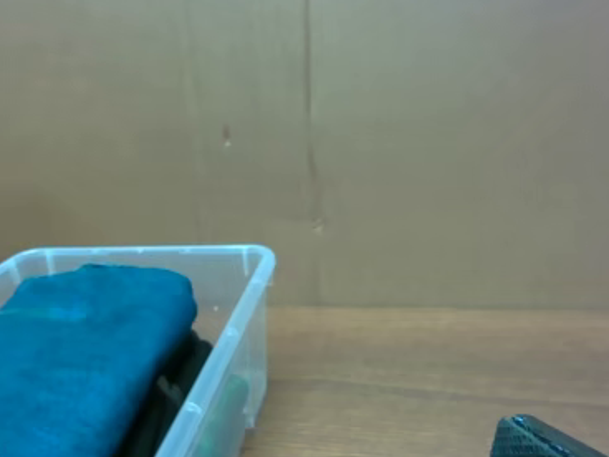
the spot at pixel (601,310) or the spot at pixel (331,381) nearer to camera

spot at pixel (331,381)

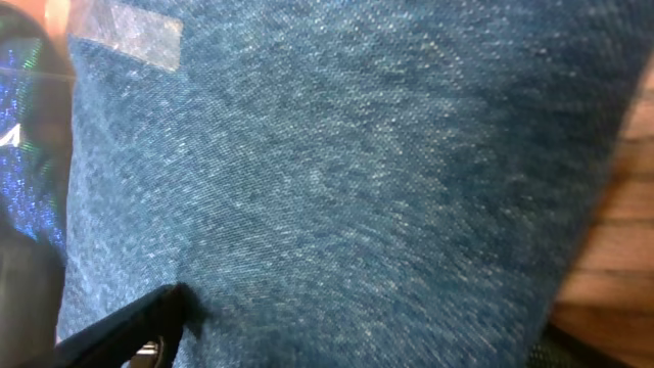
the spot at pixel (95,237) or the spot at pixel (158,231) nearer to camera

spot at pixel (158,231)

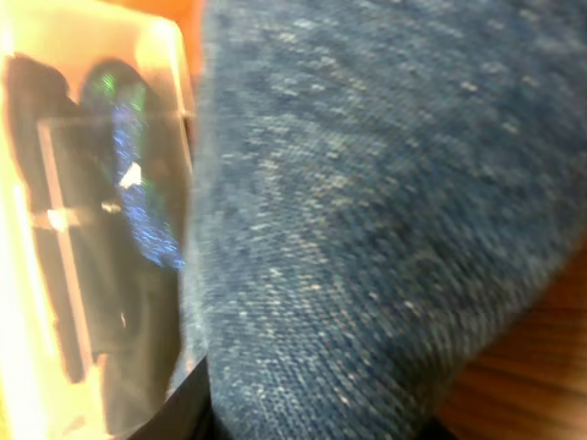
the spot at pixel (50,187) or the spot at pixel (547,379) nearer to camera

spot at pixel (547,379)

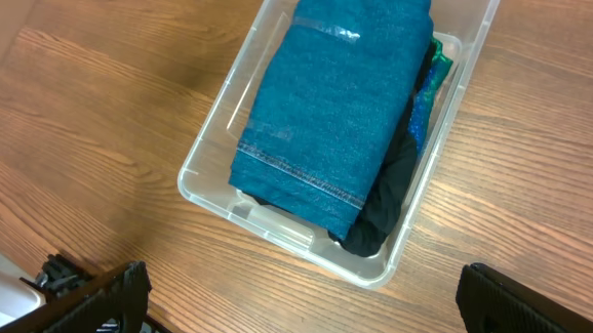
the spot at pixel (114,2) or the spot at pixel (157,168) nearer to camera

spot at pixel (157,168)

